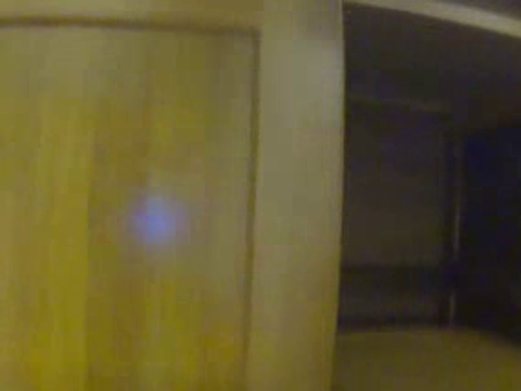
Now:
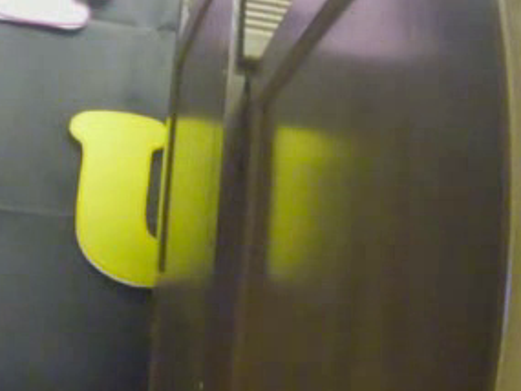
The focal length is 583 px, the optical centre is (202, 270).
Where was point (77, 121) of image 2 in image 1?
out of view
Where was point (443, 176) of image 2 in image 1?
moved
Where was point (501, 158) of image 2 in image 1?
moved
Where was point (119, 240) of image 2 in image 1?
out of view
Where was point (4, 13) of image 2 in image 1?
out of view
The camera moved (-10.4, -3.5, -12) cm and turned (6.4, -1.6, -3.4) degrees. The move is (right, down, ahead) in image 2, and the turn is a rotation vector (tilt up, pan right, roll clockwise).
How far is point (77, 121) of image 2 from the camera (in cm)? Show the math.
Match in image 1: out of view, so can't triangulate
Depth: about 70.2 cm
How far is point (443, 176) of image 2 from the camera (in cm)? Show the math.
Match in image 1: it moved, so can't triangulate
Depth: about 12.2 cm
